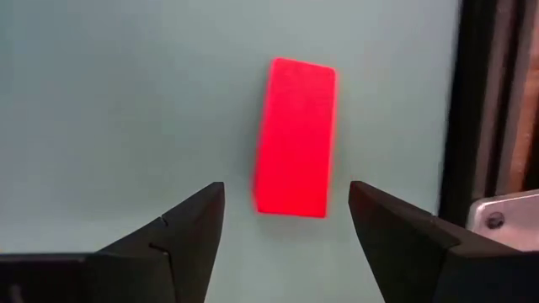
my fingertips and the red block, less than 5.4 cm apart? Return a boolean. true
